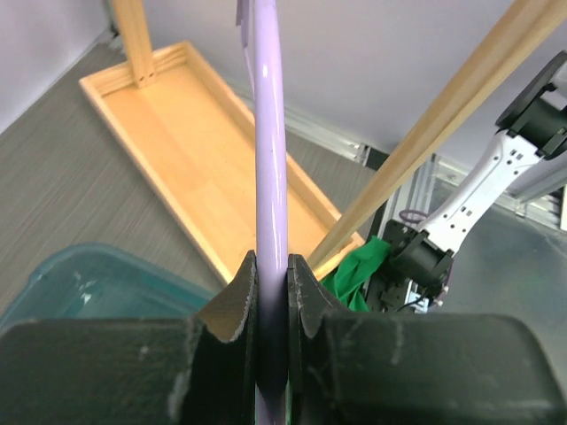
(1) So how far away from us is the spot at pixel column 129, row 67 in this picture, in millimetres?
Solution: 686
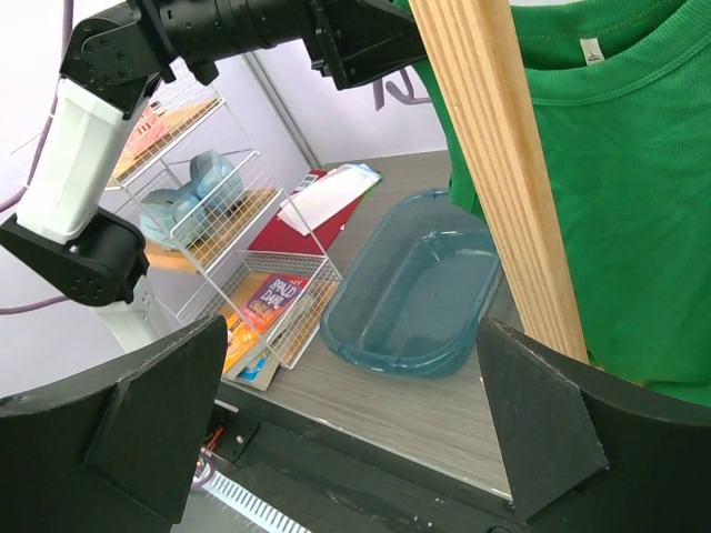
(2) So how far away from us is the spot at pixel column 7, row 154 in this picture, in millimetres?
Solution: 738
